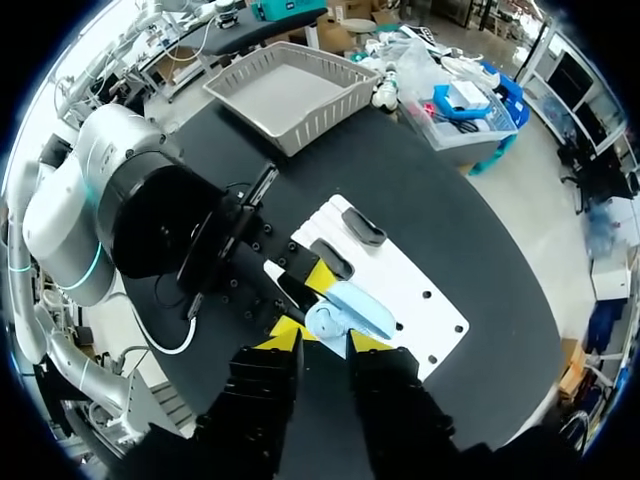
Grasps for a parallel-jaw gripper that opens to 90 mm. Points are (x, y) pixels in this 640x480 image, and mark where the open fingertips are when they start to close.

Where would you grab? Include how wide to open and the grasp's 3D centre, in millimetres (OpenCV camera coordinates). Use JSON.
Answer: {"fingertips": [[350, 243], [373, 218]], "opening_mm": 49, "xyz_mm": [53, -28, 291]}

